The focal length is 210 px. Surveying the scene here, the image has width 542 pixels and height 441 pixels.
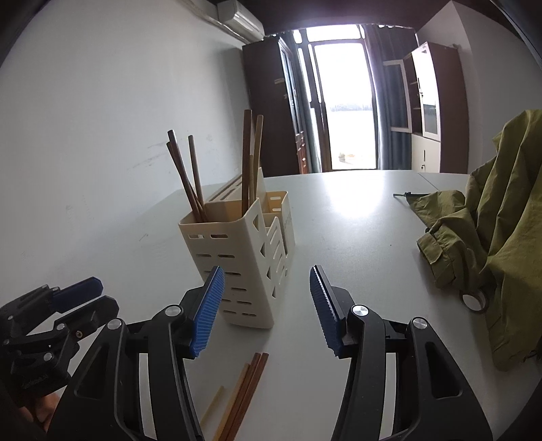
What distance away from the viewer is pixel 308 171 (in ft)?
9.647

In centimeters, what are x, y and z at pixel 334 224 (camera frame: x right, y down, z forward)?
(14.6, 0.6, 46.1)

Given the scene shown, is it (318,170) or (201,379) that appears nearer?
(201,379)

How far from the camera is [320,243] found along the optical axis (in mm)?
407

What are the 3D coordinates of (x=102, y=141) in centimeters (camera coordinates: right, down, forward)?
(-71.7, -34.3, 62.6)

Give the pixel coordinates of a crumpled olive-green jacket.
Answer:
(491, 231)

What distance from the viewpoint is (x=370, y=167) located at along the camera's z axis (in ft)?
9.867

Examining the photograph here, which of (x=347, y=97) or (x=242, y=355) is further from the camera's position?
(x=347, y=97)

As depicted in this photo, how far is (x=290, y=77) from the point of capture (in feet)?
6.605

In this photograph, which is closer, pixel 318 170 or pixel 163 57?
pixel 163 57

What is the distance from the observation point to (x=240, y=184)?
279 millimetres

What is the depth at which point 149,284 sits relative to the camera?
0.372 m

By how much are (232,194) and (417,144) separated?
9.023 feet

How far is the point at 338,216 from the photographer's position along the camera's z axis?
489 mm

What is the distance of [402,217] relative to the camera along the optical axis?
429mm

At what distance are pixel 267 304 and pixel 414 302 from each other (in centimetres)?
21.0

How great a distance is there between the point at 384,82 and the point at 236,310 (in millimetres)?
3203

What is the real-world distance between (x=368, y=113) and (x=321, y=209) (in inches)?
114.65
